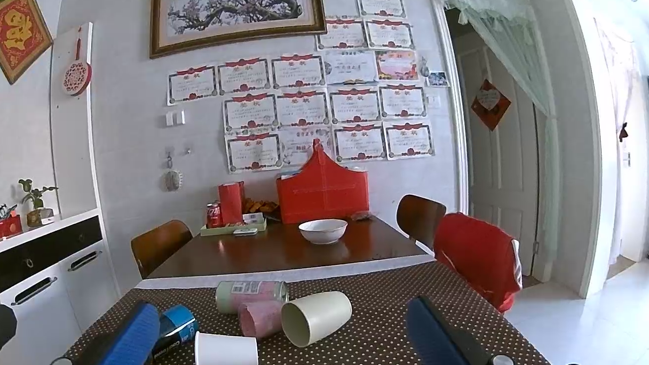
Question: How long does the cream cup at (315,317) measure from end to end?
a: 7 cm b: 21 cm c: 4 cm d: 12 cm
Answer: d

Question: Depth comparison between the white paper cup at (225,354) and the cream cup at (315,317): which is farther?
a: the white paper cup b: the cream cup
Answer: b

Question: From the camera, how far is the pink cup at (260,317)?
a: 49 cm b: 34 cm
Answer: a

